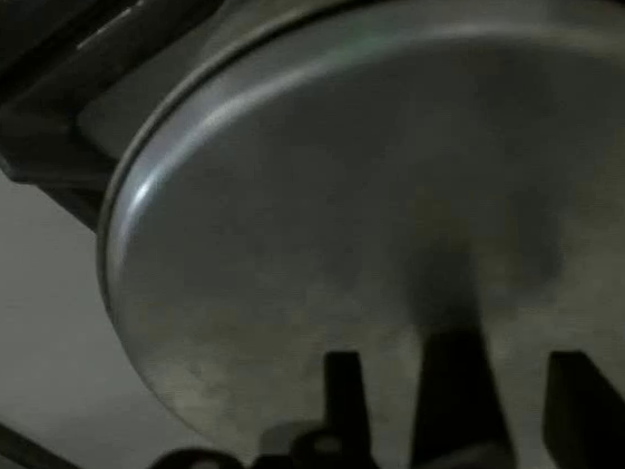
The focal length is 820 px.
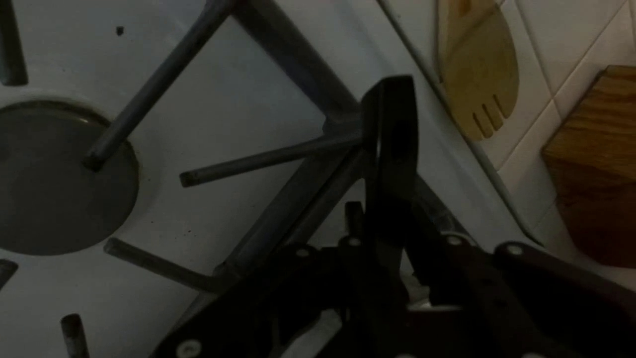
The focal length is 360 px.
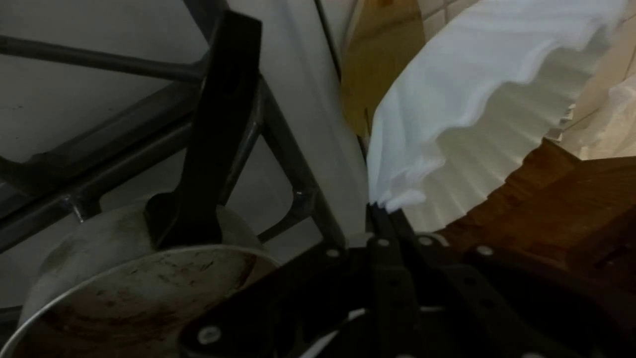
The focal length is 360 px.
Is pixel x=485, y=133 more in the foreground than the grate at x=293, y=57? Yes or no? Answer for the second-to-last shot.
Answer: No.
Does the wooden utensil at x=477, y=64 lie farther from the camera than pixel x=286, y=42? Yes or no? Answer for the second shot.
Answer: Yes.
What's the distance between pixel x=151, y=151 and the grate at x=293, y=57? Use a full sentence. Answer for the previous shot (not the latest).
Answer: The straight-line distance between pixel x=151, y=151 and the grate at x=293, y=57 is 3.6 in.
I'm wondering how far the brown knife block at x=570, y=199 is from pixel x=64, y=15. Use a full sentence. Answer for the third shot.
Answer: The 3D distance between pixel x=64, y=15 and the brown knife block at x=570, y=199 comes to 13.1 in.
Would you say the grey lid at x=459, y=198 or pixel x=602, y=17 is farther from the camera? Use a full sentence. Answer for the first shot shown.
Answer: Of the grey lid at x=459, y=198 and pixel x=602, y=17, the more distant from the viewpoint is the grey lid at x=459, y=198.
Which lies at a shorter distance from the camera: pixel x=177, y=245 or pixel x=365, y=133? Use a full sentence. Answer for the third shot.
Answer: Between pixel x=177, y=245 and pixel x=365, y=133, the one that comes first in depth is pixel x=177, y=245.
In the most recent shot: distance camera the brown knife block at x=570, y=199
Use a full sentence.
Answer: The brown knife block at x=570, y=199 lies at roughly 10.2 in from the camera.
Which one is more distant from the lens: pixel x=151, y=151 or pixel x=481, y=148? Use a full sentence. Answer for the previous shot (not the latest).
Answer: From the camera's viewpoint, the farther of pixel x=151, y=151 and pixel x=481, y=148 is pixel x=481, y=148.
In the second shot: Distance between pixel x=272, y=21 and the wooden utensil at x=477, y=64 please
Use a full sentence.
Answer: The distance from pixel x=272, y=21 to the wooden utensil at x=477, y=64 is 5.8 in.
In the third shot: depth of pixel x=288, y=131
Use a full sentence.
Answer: Pixel x=288, y=131 has a depth from the camera of 10.5 in.
